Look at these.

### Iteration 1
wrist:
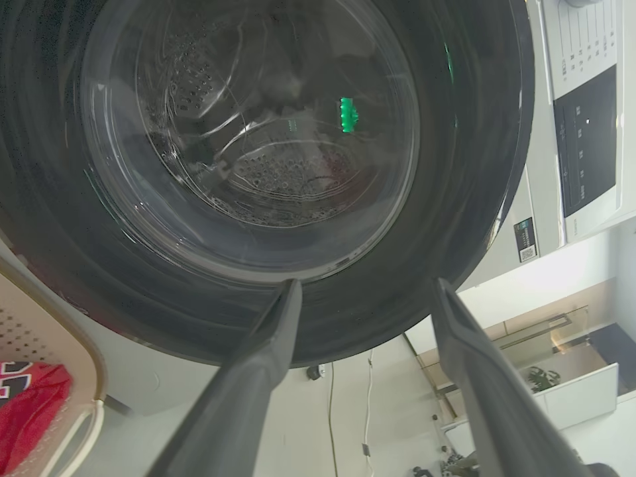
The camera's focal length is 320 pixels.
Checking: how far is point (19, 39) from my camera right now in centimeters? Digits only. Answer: 26.9
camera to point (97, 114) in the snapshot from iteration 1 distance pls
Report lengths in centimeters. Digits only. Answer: 31.8
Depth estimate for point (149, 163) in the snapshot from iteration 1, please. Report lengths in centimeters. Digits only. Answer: 36.0

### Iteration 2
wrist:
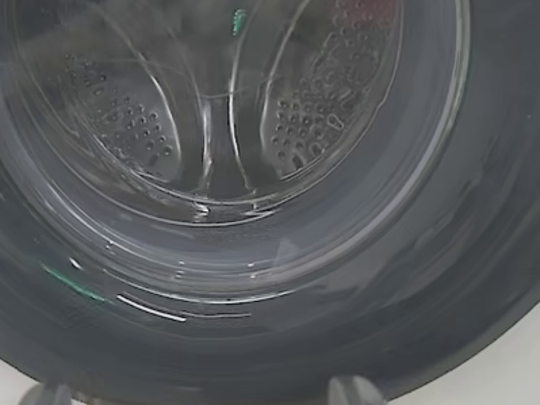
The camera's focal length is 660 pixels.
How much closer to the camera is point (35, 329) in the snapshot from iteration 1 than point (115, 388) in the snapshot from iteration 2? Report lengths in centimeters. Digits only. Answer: 9.6

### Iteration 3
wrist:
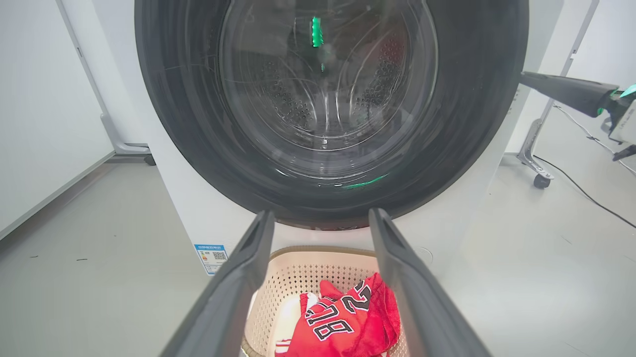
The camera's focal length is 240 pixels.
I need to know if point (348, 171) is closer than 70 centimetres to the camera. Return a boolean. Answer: True

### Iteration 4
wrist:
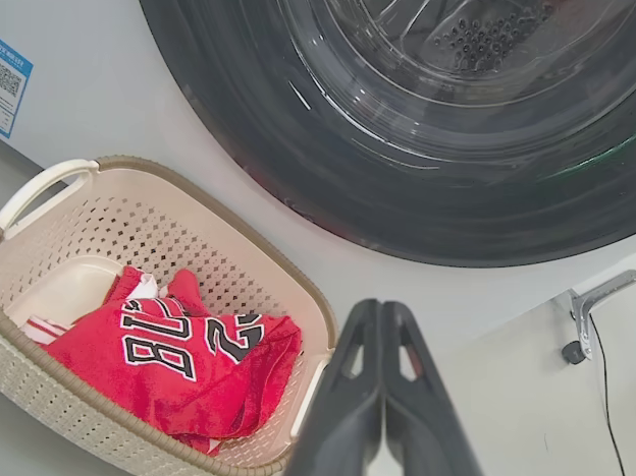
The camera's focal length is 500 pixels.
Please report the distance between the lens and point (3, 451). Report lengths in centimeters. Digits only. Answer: 40.6
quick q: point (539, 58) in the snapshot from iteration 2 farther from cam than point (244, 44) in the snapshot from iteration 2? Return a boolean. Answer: False
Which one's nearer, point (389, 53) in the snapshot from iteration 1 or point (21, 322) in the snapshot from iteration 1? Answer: point (389, 53) in the snapshot from iteration 1
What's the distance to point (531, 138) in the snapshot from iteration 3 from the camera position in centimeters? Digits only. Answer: 101.5
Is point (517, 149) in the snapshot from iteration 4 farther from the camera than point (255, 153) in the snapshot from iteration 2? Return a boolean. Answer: False
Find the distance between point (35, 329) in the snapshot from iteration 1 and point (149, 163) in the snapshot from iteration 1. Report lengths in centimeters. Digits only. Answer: 23.6
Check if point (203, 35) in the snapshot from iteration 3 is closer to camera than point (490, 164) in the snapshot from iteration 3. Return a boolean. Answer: True
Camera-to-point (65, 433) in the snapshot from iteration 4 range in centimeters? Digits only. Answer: 40.8
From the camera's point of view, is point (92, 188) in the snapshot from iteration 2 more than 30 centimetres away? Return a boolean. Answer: True
